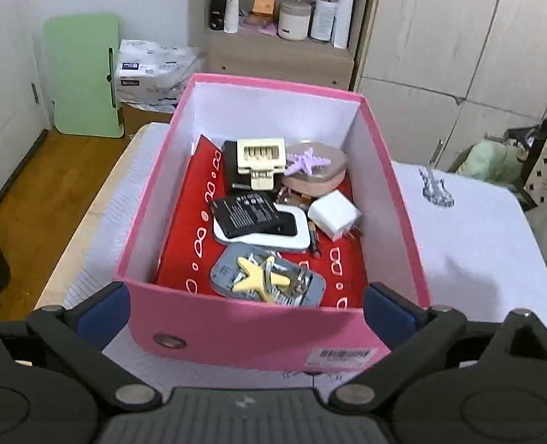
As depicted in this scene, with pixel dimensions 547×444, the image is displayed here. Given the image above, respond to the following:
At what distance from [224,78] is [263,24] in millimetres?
815

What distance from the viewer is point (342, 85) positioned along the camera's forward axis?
1.11 meters

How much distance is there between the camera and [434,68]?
1022 millimetres

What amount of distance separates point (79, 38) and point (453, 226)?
4.829 ft

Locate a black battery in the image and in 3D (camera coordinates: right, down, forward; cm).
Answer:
(252, 215), at (-2.1, -0.7, 38.1)

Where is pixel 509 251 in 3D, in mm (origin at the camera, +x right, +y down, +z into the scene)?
(318, 46, 442)

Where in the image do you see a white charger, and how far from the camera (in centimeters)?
(334,215), 39.3 centimeters

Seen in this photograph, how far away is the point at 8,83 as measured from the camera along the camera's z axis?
3.762 feet

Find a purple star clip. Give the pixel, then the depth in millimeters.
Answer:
(308, 161), 418 millimeters

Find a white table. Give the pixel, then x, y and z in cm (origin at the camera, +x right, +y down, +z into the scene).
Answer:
[475, 239], at (26.4, 2.7, 44.7)

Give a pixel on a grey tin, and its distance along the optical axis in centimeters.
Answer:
(223, 271), 33.2 centimeters

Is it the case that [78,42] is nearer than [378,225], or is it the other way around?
[378,225]

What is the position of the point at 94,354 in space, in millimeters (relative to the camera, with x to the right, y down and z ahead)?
(-37, 29, 71)

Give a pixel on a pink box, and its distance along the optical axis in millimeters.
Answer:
(214, 330), 252 millimeters

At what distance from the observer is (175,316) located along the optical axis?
243 mm

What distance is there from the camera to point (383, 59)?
1021mm

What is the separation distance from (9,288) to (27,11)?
1.10 metres

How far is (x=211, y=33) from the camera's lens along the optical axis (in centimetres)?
105.2

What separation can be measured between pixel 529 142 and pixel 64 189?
1.71m

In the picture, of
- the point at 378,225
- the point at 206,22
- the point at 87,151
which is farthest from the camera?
the point at 87,151

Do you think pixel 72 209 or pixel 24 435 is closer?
pixel 24 435

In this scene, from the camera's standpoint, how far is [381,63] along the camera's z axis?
103.1 centimetres

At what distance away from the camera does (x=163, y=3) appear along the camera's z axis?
47.81 inches
